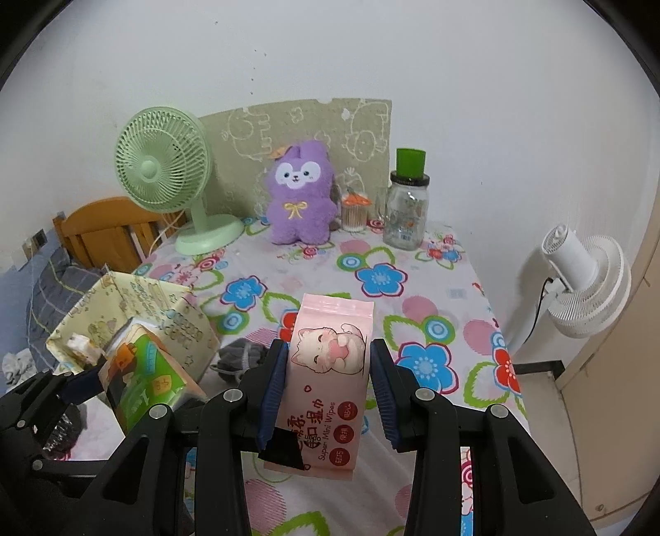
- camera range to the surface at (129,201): 58.8 cm
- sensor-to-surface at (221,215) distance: 59.2 cm
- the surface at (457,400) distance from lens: 22.9 cm
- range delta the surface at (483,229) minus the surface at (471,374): 30.2 cm
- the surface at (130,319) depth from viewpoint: 31.9 cm
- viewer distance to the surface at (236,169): 55.2 cm
